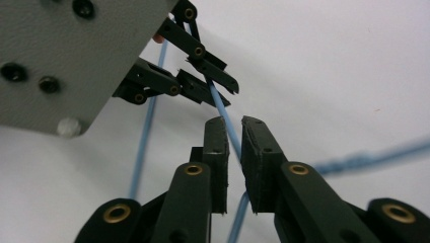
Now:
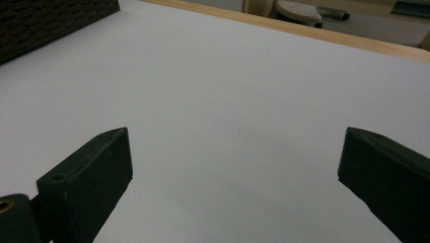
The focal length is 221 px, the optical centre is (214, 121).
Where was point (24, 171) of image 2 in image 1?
[84, 150]
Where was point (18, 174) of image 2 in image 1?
[78, 153]
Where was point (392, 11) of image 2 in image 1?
out of view
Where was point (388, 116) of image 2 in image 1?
out of view
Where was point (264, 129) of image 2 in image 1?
[379, 132]
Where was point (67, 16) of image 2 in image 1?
out of view
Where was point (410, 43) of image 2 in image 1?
out of view
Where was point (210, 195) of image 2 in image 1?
hidden
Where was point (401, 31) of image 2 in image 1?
out of view
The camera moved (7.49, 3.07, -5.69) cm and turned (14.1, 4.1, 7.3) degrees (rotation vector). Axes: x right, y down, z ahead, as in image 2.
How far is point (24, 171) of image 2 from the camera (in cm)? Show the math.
Match in image 1: (84, 150)
Lens distortion: small
Corrected for the turn = (84, 150) rotated by (-14.1, -4.1, -7.3) degrees = (59, 231)
Shift in y = 231 - 171 = 60 px
Pixels from centre = 231 - 121 = 110 px
Depth = (focal length · move down - pixels from centre · move ahead) / shift = (221 · 3.07 - 110 · (-5.69)) / 60 = (678.47 - (-625.9)) / 60 = 1304.37 / 60 = 21.7 cm
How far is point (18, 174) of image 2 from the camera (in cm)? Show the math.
Match in image 1: (78, 153)
Lens distortion: small
Corrected for the turn = (78, 153) rotated by (-14.1, -4.1, -7.3) degrees = (52, 236)
Shift in y = 236 - 174 = 62 px
Pixels from centre = 236 - 121 = 115 px
Depth = (focal length · move down - pixels from centre · move ahead) / shift = (221 · 3.07 - 115 · (-5.69)) / 62 = (678.47 - (-654.35)) / 62 = 1332.82 / 62 = 21.5 cm
